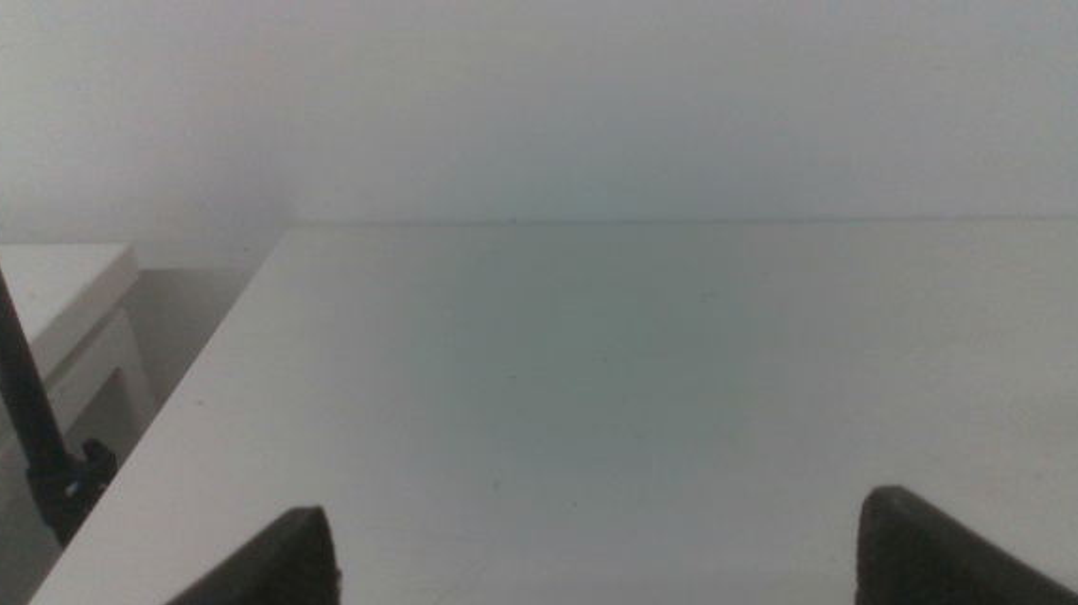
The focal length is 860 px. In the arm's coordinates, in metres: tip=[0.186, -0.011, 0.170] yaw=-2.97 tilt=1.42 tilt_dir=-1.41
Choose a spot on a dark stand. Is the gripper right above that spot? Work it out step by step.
Dark stand: at (21, 409)
Where the gripper would land: below the image
Offset right in the image ≈ -0.289 m
Offset up in the image ≈ 0.288 m
Image right, in the arm's axes = (cos(yaw), sin(yaw)) = (cos(-2.97), sin(-2.97)) = (-0.985, -0.171)
Image up, in the arm's axes = (-sin(yaw), cos(yaw)) = (0.171, -0.985)
Move = offset right * image right + offset up * image up = -0.289 * (-0.985, -0.171) + 0.288 * (0.171, -0.985) = (0.334, -0.234) m
Goal = tip + move = (0.186, -0.011) + (0.334, -0.234) = (0.520, -0.245) m
Distance to move = sqrt(0.334^2 + (-0.234)^2) = 0.408 m
Lined up (within 0.02 m)? 0.408 >= 0.02, so no
